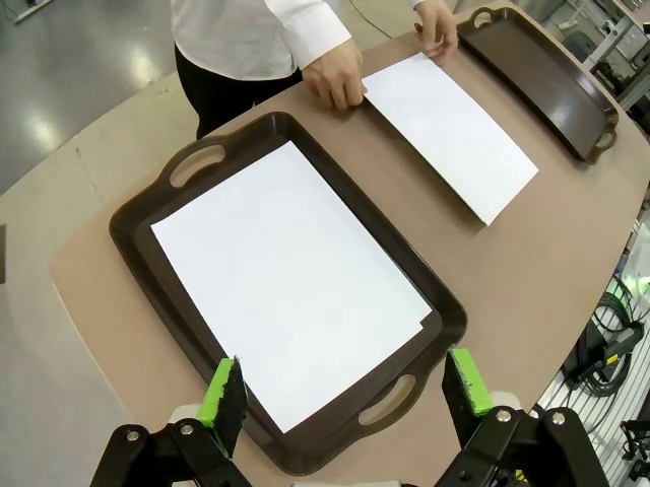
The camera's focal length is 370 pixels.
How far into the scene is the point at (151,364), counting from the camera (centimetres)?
38.5 centimetres
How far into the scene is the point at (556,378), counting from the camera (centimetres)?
60.0 centimetres
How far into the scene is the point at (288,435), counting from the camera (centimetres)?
38.9 centimetres
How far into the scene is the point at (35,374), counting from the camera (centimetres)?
101.5 centimetres
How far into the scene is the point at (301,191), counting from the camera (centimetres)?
47.1 centimetres
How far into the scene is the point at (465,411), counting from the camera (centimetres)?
10.7 centimetres
